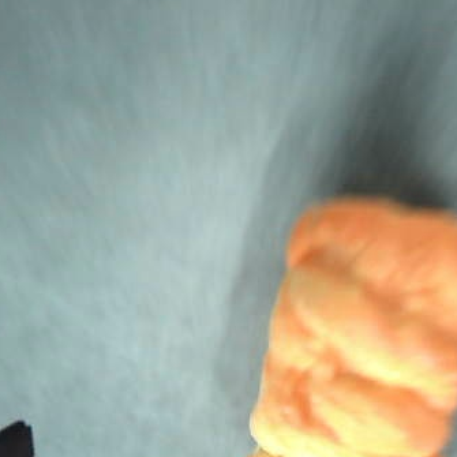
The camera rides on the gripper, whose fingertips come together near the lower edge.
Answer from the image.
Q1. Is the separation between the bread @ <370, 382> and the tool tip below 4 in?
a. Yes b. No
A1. a. Yes

